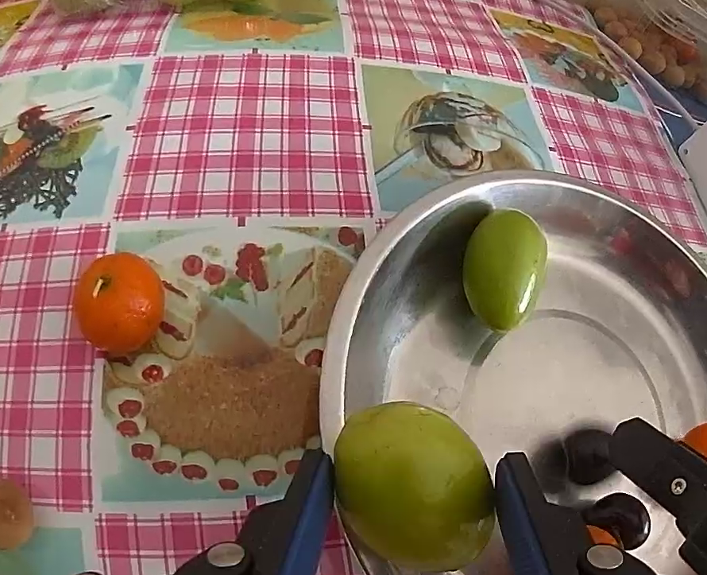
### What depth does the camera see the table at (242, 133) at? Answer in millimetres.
approx. 239 millimetres

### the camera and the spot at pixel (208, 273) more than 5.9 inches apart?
yes

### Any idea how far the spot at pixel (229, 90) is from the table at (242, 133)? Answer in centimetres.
approx. 3.6 centimetres

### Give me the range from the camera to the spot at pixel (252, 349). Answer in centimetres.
approx. 18.7 centimetres

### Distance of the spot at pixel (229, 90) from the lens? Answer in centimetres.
approx. 25.1 centimetres

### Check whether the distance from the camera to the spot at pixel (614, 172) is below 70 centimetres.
yes

